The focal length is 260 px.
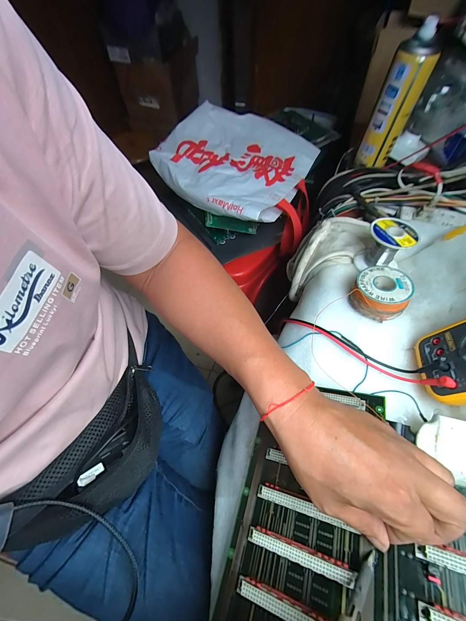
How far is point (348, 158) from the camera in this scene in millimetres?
589

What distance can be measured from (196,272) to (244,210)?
0.299 meters

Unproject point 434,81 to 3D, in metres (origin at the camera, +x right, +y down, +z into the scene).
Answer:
(0.382, -0.434, 0.497)

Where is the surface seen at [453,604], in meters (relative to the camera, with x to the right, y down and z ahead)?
(0.155, 0.207, 0.184)

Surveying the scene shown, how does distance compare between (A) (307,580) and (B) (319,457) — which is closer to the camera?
(B) (319,457)

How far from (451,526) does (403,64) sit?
1.954ft

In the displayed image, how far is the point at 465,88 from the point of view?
48.0cm

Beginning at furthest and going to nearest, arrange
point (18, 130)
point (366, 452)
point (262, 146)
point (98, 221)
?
1. point (262, 146)
2. point (98, 221)
3. point (366, 452)
4. point (18, 130)

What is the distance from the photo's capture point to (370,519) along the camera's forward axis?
205 millimetres

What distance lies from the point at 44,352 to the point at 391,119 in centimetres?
64.4

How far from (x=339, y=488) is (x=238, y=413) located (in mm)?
185

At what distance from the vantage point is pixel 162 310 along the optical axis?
11.35 inches

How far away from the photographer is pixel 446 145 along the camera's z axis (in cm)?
53.1

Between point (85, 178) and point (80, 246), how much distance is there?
0.175ft

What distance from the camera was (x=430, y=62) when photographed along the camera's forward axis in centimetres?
40.4

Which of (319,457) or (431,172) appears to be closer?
(319,457)

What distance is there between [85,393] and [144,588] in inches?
8.71

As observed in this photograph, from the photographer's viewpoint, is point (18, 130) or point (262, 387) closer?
point (18, 130)

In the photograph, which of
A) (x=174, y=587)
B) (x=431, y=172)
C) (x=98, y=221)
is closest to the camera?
(x=98, y=221)

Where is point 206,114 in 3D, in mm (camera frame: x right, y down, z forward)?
(-64, -479, 641)

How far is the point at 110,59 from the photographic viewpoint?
111.1 cm

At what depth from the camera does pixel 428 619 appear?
0.181m

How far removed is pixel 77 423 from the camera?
276 millimetres
